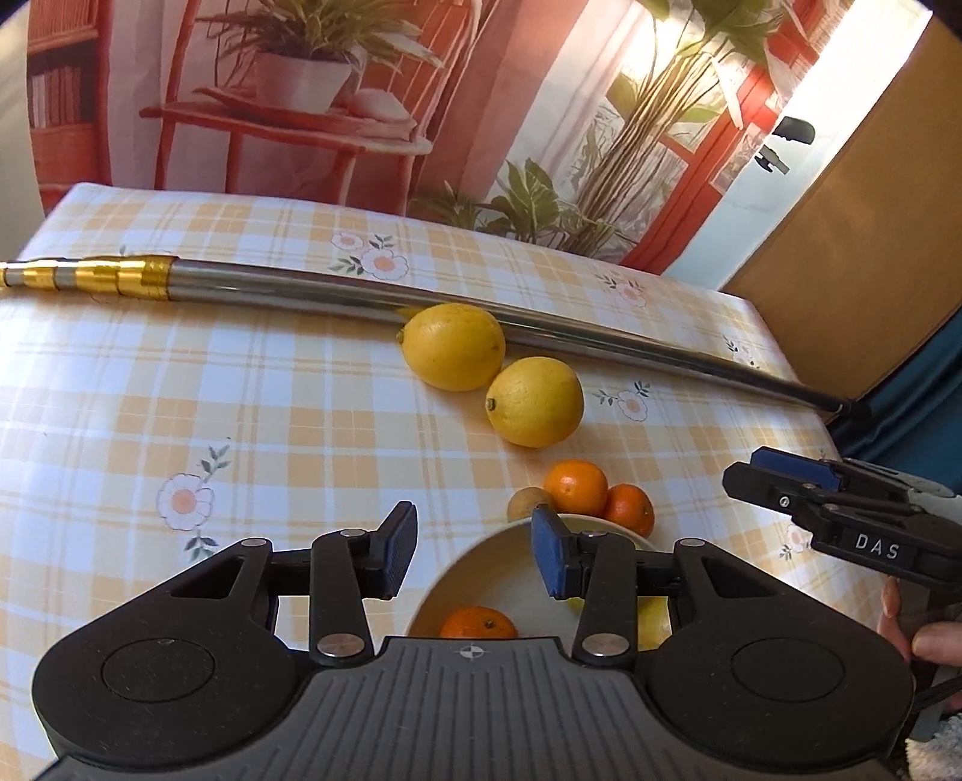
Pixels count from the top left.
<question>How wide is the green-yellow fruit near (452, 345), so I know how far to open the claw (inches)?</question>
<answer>2.4 inches</answer>
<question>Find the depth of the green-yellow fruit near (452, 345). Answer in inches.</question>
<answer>10.0 inches</answer>
